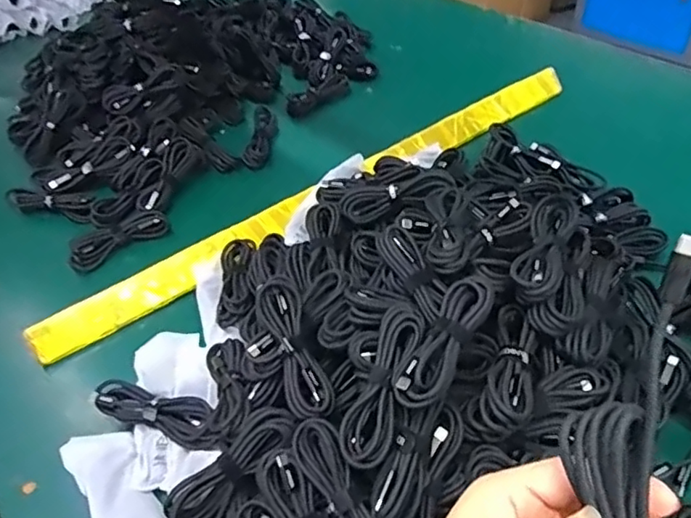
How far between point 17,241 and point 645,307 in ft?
2.23

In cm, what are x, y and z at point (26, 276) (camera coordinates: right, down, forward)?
(-35.2, 2.0, 63.5)

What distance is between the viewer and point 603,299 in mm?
448

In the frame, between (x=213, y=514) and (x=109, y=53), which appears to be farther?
(x=109, y=53)

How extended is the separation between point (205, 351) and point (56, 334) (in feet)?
0.49

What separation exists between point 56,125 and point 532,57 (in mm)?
714

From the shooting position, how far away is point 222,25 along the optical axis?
3.108 ft

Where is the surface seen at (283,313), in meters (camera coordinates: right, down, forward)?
(-0.049, 0.043, 0.446)

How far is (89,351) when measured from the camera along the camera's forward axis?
1.854 ft

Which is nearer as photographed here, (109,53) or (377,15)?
(109,53)

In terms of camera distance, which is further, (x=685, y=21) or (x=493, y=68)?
(x=685, y=21)

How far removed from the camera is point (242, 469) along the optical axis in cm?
41.6

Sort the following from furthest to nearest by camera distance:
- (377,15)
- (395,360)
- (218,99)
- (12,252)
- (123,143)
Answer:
(377,15)
(218,99)
(123,143)
(12,252)
(395,360)

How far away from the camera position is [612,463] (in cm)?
22.0

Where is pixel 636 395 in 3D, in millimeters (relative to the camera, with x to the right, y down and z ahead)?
(236, 111, 452)

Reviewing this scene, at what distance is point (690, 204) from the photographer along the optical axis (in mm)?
705

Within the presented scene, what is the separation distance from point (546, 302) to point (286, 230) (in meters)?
0.30

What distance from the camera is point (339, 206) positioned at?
0.56m

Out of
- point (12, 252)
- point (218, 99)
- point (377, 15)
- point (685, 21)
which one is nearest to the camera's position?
point (12, 252)

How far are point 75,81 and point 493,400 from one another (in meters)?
0.72

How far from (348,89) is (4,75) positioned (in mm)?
590

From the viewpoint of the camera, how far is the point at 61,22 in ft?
3.60

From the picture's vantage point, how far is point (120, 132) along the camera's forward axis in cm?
74.4
